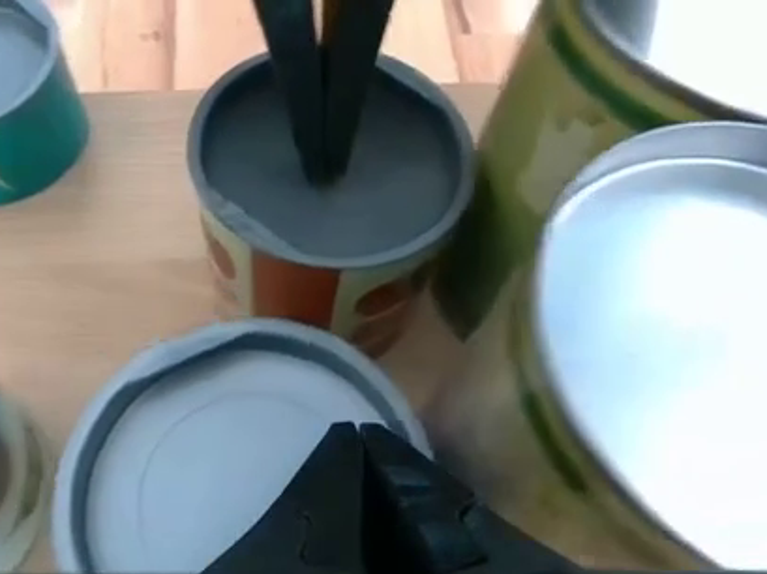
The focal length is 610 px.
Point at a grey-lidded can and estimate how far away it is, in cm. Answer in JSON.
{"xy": [203, 424], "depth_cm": 11.4}
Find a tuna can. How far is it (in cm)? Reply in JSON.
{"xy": [666, 419], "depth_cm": 7.4}
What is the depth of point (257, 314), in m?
0.153
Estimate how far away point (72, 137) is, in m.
0.200
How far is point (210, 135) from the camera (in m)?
0.145
